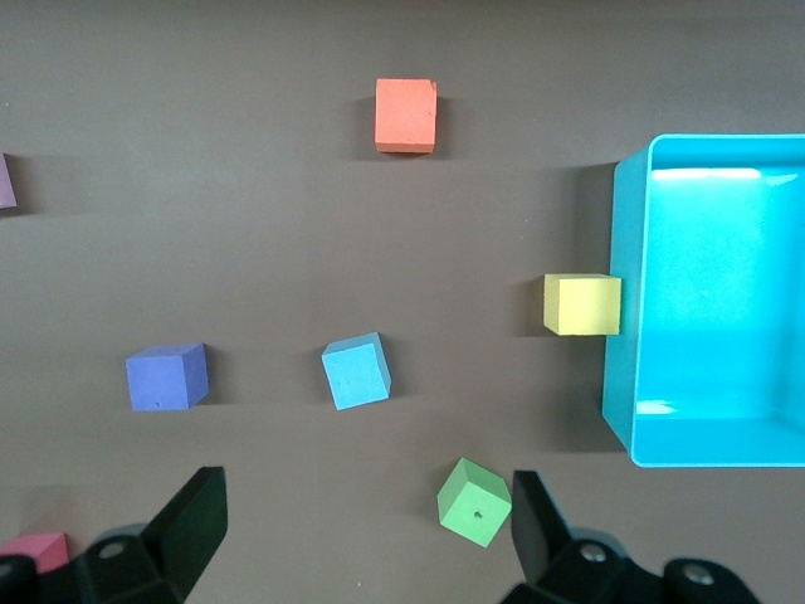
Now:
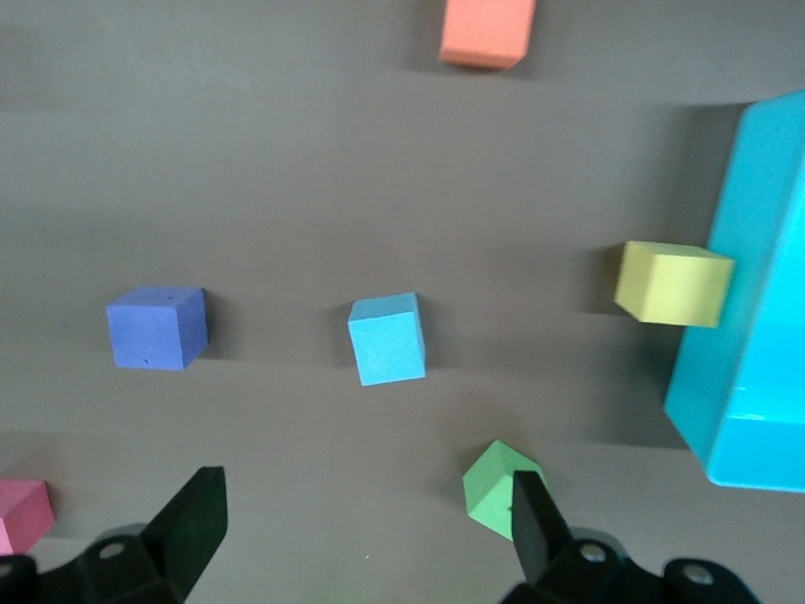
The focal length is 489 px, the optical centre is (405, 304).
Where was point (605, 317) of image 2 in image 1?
[537, 339]
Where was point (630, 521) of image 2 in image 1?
[593, 526]
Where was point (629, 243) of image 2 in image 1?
[546, 275]
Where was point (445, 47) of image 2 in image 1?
[377, 142]
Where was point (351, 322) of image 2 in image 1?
[324, 356]
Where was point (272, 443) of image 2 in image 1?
[266, 477]
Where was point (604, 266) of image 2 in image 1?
[530, 296]
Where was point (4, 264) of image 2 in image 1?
[41, 337]
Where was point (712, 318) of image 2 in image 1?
[615, 327]
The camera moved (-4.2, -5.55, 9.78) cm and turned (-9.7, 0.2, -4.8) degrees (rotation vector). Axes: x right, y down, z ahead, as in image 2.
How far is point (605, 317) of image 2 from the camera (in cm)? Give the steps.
In image 1: (537, 339)
Lens distortion: small
Without the rotation = (537, 339) rotated by (9.7, -0.2, 4.8) degrees = (535, 267)
Parallax in x = 535 - 605 = -70 px
Pixels from centre = 535 - 405 = 130 px
Depth = (focal length * move right - pixels from centre * move ahead) / parallax = (489 * (-4.2) - 130 * 9.78) / (-70) = (-2053.8 - 1271.4) / (-70) = -3325.2 / (-70) = 47.5 cm
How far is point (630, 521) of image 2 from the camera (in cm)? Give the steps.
In image 1: (593, 526)
Lens distortion: small
Without the rotation = (593, 526) rotated by (9.7, -0.2, 4.8) degrees = (565, 446)
Parallax in y = 446 - 521 = -75 px
Pixels from centre = 446 - 304 = 142 px
Depth = (focal length * move down - pixels from centre * move ahead) / parallax = (489 * (-5.55) - 142 * 9.78) / (-75) = (-2713.95 - 1388.76) / (-75) = -4102.71 / (-75) = 54.7 cm
